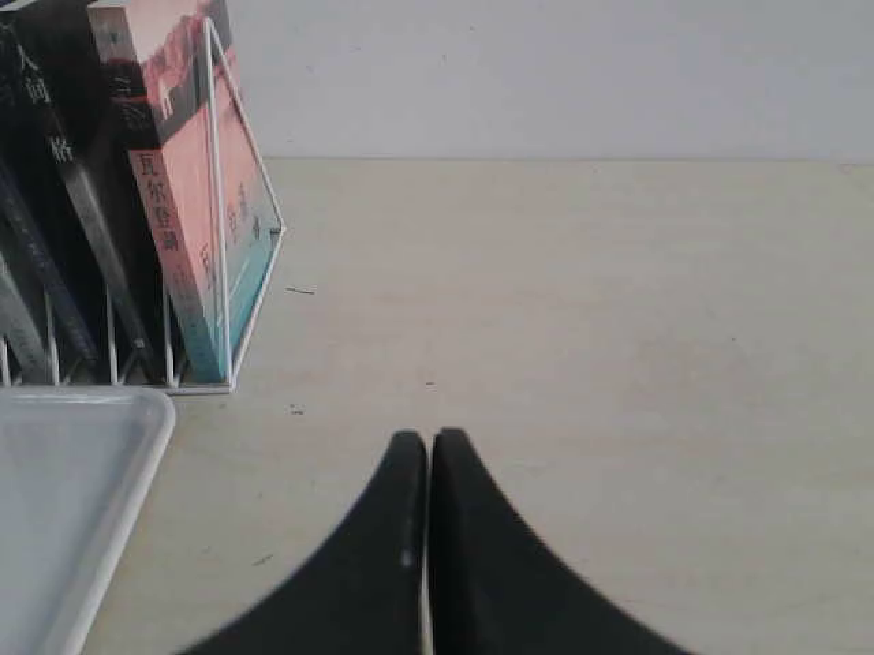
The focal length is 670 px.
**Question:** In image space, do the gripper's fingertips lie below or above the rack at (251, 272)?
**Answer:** Below.

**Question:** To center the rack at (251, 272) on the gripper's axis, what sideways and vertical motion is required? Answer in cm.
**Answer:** 12.4 cm left, 7.6 cm down.

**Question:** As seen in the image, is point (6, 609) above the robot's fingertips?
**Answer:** No.

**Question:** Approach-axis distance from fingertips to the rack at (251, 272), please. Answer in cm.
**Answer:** Roughly 34.9 cm.

